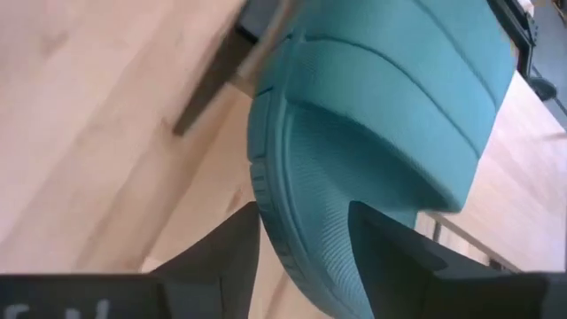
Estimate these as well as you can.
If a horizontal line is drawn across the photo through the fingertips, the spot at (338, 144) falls above it.
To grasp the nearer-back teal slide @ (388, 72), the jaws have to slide right.
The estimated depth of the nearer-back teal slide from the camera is 12 cm.
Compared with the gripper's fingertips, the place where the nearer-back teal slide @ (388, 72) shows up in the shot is higher.
